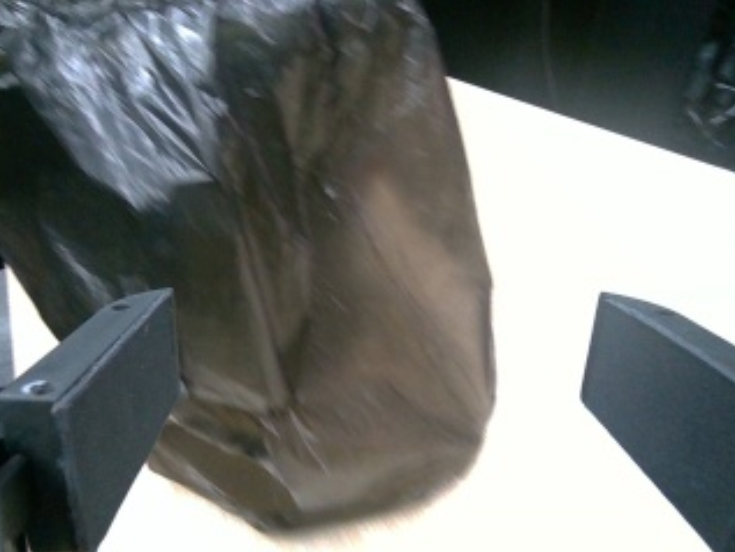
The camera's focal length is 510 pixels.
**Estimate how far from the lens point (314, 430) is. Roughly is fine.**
190 mm.

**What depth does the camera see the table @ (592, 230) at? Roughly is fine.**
413 mm.

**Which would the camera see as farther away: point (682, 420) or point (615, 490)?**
Point (615, 490).

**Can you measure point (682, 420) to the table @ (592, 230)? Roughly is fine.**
365 mm.

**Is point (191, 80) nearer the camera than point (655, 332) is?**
No.

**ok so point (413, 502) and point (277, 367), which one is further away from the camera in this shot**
Point (413, 502).

